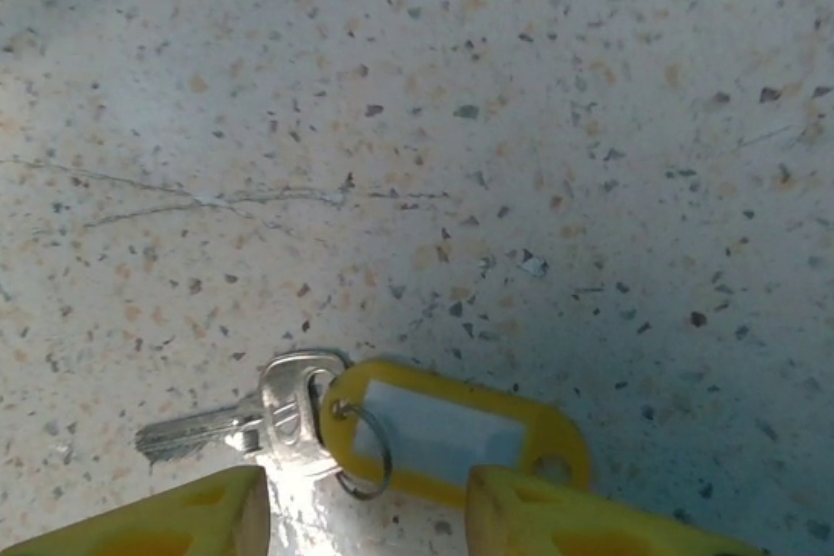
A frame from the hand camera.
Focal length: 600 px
In the photo, the silver key seen at (240, 420) is found to the left of the gripper.
Moving straight along its axis, the tool tip reaches the level of the silver key seen at (240, 420) after 3 centimetres.
